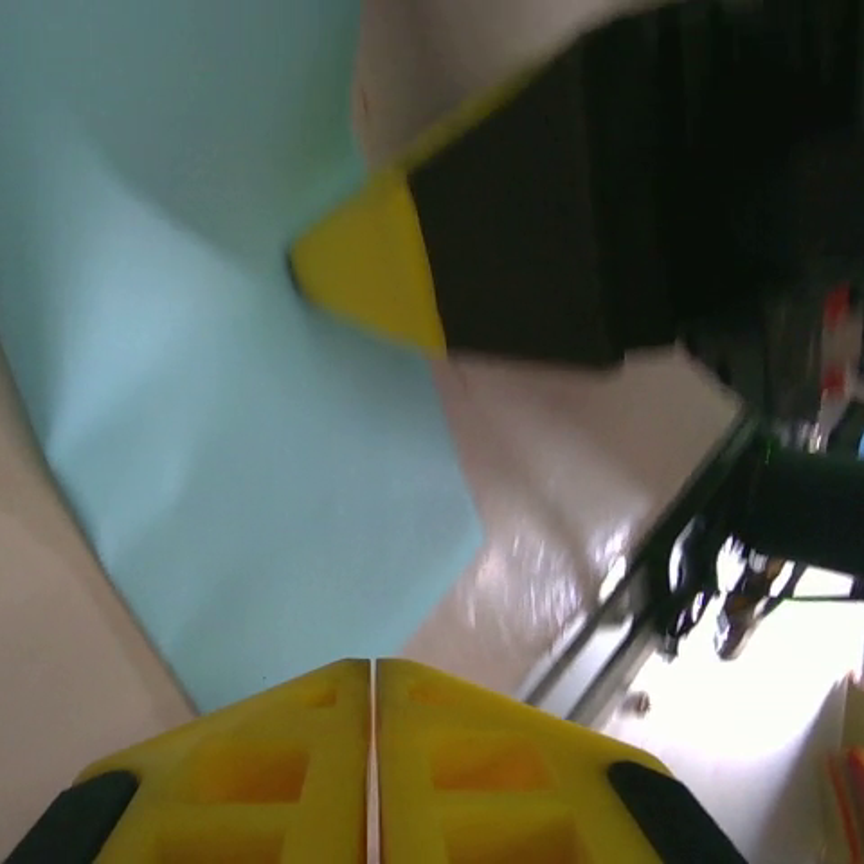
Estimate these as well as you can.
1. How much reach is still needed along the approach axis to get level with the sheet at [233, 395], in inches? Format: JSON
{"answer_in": 2.8}
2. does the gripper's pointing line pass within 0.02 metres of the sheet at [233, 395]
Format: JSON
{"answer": false}
